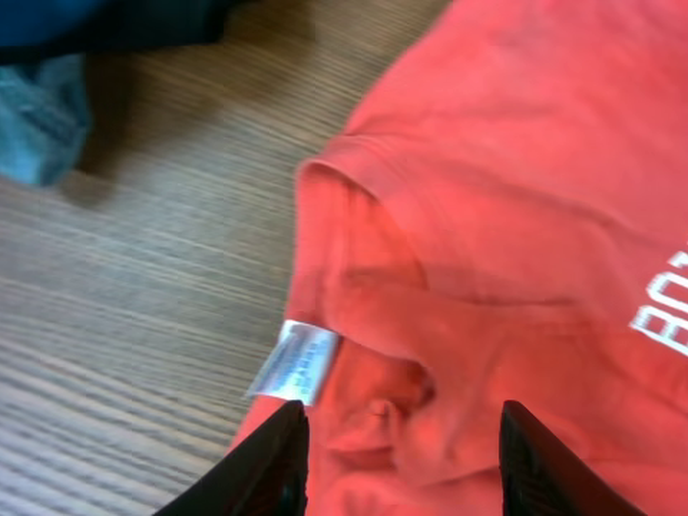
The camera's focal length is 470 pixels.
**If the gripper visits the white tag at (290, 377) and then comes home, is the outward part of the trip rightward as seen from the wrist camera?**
no

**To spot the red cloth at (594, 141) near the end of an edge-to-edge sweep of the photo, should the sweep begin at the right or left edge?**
left

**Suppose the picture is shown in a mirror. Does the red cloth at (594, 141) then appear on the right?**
no

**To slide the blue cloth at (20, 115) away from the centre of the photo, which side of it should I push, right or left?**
right

